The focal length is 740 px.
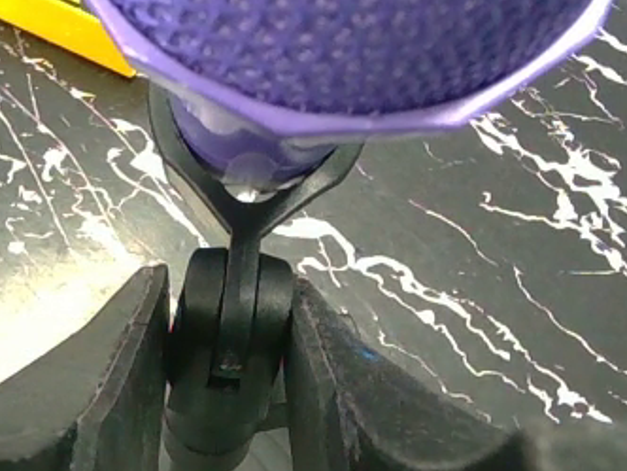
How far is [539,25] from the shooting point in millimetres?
69

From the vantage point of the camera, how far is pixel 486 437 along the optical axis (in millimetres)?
74

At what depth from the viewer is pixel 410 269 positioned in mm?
369

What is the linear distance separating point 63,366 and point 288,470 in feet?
0.727

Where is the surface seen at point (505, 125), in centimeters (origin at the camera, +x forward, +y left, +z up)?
(44.0, -11.0, 6.4)

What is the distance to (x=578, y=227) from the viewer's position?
0.406 m

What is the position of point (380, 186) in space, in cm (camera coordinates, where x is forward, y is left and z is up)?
(39.5, -3.4, 2.6)

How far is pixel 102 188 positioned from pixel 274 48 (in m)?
0.305

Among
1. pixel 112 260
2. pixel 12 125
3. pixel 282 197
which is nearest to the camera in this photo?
pixel 282 197

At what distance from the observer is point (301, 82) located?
0.244ft

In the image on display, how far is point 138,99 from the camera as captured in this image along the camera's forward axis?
39.7cm

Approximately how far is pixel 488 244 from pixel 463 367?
0.073 meters

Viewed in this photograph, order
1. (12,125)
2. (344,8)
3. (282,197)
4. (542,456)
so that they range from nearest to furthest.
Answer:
(542,456)
(344,8)
(282,197)
(12,125)

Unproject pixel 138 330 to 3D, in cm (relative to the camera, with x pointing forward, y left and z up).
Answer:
(10.8, 2.6, -1.4)

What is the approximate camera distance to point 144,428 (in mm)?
103

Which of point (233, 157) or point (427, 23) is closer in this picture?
point (427, 23)

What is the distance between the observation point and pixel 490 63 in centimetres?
7.3

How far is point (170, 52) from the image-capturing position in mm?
75

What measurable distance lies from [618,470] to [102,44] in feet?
1.300

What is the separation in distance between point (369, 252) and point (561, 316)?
9.7 centimetres

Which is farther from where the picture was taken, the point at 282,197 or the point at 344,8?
the point at 282,197

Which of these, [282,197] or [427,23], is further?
[282,197]
